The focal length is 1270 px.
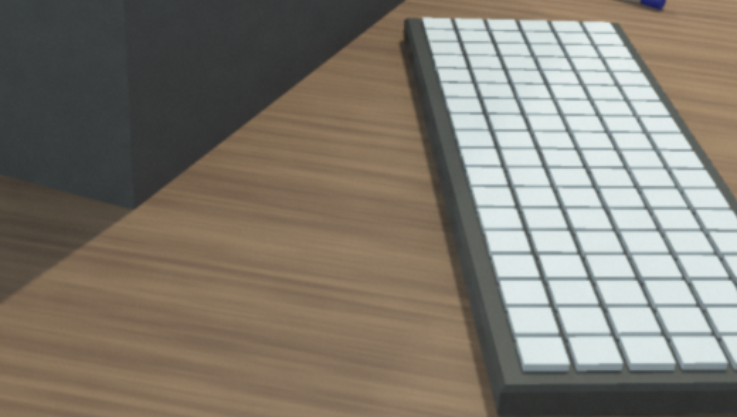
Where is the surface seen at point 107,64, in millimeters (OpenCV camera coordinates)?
(-108, -59, 526)

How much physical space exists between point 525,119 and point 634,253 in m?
0.133

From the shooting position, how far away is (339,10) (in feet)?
2.339

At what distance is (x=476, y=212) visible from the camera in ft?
1.765

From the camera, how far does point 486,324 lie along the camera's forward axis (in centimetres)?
46.5

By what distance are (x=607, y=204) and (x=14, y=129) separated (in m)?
0.261

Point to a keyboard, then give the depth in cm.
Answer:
(605, 234), 52.0 cm

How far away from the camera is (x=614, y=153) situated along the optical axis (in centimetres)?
58.7

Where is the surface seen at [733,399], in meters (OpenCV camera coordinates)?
(0.128, 0.067, 0.439)

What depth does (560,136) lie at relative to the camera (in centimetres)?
60.0

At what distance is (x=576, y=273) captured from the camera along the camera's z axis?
19.37 inches

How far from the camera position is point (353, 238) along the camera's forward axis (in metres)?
0.541

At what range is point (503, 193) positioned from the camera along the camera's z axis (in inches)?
21.54
